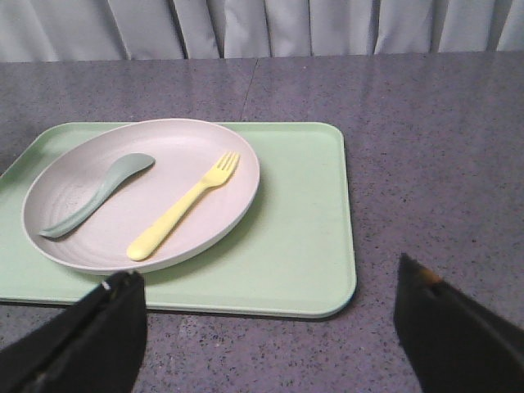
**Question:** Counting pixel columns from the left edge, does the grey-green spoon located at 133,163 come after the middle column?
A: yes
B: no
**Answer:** B

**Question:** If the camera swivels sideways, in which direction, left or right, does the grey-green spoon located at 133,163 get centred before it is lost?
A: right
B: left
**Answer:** B

